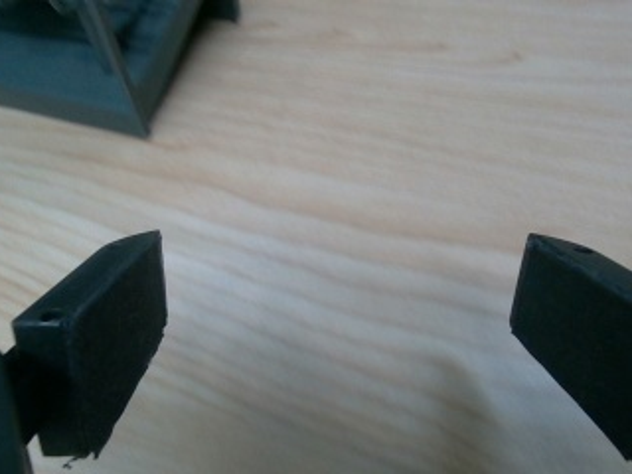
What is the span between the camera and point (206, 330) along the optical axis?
12.4 centimetres

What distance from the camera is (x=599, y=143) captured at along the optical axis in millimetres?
165

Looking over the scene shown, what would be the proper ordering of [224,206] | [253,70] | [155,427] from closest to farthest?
[155,427] < [224,206] < [253,70]

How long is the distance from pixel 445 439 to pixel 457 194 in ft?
0.266

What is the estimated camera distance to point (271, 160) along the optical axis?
0.536 feet

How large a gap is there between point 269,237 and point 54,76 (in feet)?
0.389

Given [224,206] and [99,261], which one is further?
[224,206]

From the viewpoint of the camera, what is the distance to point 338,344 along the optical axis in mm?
121

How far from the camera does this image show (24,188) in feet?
0.519

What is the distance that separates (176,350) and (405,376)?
0.210ft

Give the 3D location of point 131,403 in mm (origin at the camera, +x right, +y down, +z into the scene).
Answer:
(-49, 44, 111)

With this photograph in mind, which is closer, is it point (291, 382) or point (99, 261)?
point (99, 261)

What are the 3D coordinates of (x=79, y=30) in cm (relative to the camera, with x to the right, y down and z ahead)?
(-10.1, -8.8, 17.8)

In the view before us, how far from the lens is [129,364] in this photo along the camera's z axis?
74mm

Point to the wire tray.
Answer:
(34, 68)

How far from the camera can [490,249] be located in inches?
5.47

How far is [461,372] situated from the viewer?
117 millimetres

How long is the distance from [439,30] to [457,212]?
113mm
